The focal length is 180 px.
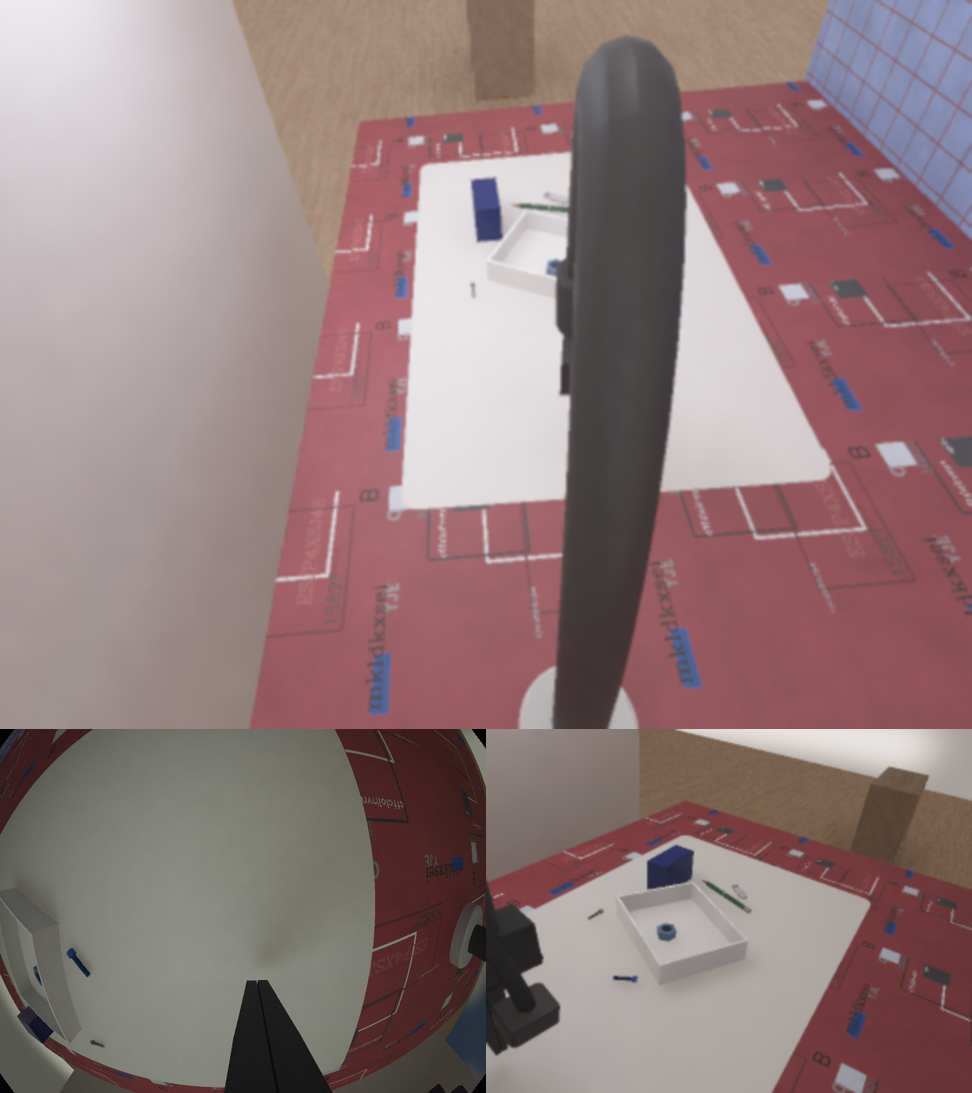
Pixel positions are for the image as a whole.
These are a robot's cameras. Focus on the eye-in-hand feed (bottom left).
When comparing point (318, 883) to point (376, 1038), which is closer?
point (318, 883)

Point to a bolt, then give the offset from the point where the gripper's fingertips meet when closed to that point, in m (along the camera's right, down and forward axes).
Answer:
(82, 966), offset (-0.152, 0.006, 0.011)

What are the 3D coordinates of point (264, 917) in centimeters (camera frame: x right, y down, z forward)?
(1.3, 0.4, 10.7)

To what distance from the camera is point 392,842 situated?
9.4 cm

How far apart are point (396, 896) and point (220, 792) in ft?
0.47

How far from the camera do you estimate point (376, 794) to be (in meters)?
0.09

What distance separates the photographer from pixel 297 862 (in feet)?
0.33

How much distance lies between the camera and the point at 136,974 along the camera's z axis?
0.385 feet

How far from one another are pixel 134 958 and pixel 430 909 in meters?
0.26

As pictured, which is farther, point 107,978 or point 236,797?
point 107,978

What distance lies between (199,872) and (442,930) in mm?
247

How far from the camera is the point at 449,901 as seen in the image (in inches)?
4.08

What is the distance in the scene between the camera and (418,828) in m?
0.09

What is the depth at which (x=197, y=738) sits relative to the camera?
79mm

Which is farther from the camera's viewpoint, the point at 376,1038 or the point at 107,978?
the point at 376,1038

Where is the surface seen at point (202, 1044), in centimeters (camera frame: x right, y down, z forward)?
(-3.8, 12.5, 13.5)

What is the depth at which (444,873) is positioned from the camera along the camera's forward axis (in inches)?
3.83

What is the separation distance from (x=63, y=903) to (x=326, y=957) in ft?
0.72
